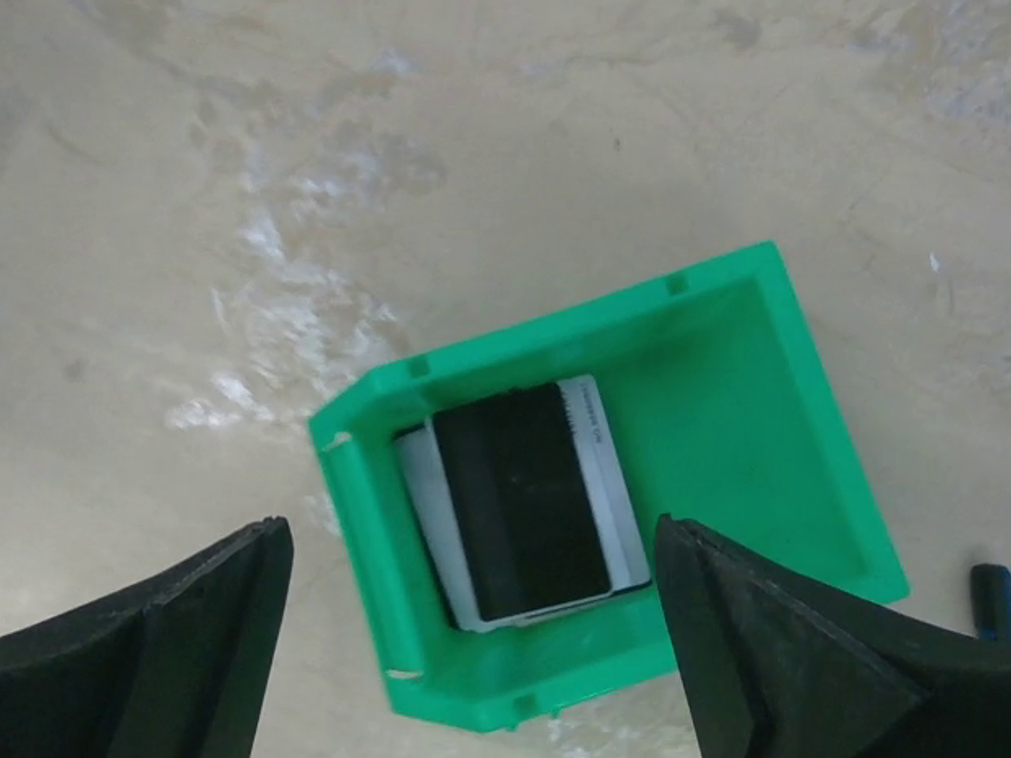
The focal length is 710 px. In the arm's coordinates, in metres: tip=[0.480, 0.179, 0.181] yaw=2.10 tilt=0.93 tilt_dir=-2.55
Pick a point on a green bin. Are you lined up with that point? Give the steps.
Green bin: at (692, 346)
Where the gripper would land if it went straight down: (503, 532)
Offset right in the picture ≈ 0.080 m
Offset up in the picture ≈ 0.076 m
Picture right, in the arm's axes = (cos(yaw), sin(yaw)) = (cos(2.10), sin(2.10)) = (-0.505, 0.863)
Picture up, in the arm's axes = (-sin(yaw), cos(yaw)) = (-0.863, -0.505)
Move = offset right * picture right + offset up * picture up = 0.080 * (-0.505, 0.863) + 0.076 * (-0.863, -0.505) = (-0.106, 0.031) m
Goal = tip + move = (0.480, 0.179) + (-0.106, 0.031) = (0.374, 0.210) m
Length of the move = sqrt((-0.106)^2 + 0.031^2) = 0.110 m
Lined up (within 0.02 m)? 0.110 >= 0.02, so no
